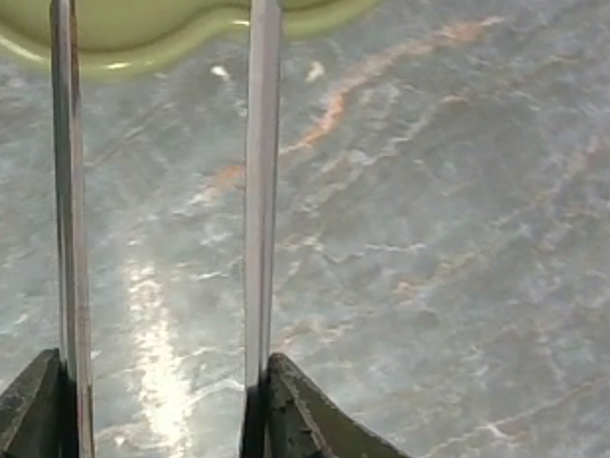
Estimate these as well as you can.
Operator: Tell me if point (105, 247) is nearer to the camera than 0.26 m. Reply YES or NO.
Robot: NO
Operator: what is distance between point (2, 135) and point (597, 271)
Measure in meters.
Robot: about 0.317 m
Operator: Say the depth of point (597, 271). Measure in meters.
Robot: about 0.443 m
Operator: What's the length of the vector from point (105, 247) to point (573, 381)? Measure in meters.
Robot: about 0.262 m
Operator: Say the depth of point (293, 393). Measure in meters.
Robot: about 0.119 m
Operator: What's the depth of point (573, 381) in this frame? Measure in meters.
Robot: about 0.442 m
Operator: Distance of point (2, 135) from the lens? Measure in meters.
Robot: about 0.348 m
